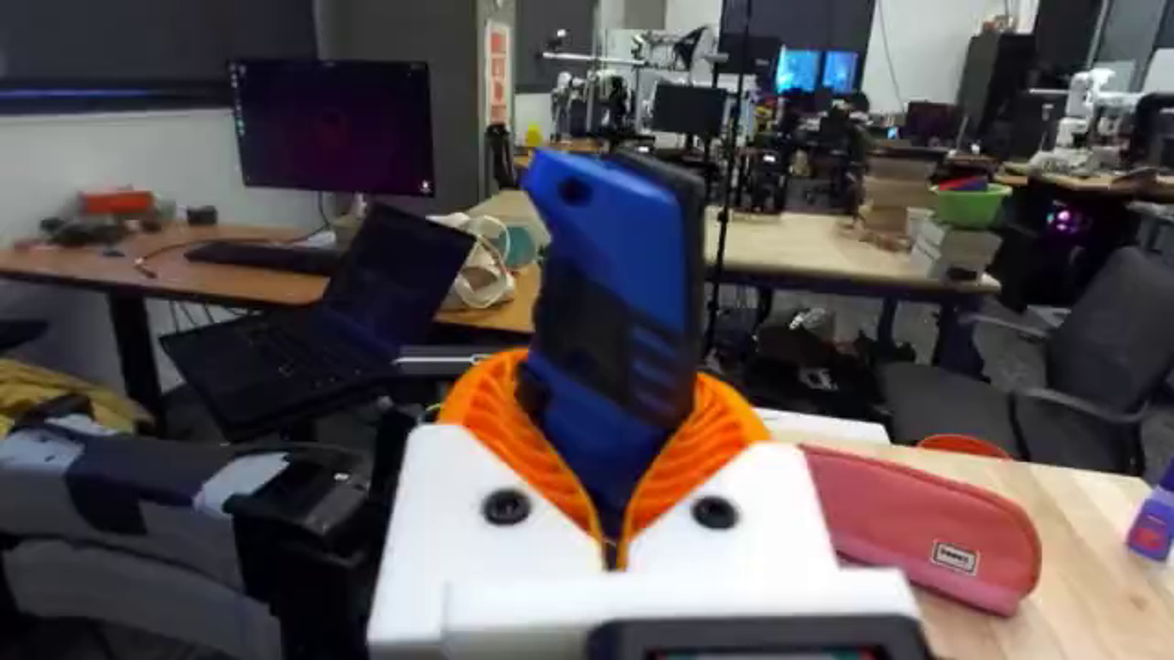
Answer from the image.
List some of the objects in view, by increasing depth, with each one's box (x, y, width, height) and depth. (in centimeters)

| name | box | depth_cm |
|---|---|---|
| pink pencil case | [803, 446, 239, 170] | 60.0 |
| black laptop | [161, 205, 314, 233] | 87.5 |
| black keyboard | [238, 323, 140, 66] | 91.4 |
| black office chair | [879, 248, 295, 227] | 162.7 |
| black keyboard | [185, 242, 158, 35] | 164.7 |
| black computer monitor | [229, 60, 206, 136] | 177.8 |
| green plastic bowl | [932, 183, 81, 46] | 202.4 |
| cardboard box | [864, 176, 73, 35] | 234.4 |
| cardboard box | [869, 158, 67, 25] | 236.9 |
| cardboard box | [860, 204, 46, 29] | 239.3 |
| black office chair | [486, 123, 33, 66] | 308.4 |
| black computer monitor | [651, 82, 75, 56] | 464.1 |
| black computer monitor | [901, 101, 60, 46] | 579.8 |
| black computer monitor | [822, 51, 36, 44] | 630.1 |
| black computer monitor | [774, 46, 46, 48] | 634.0 |

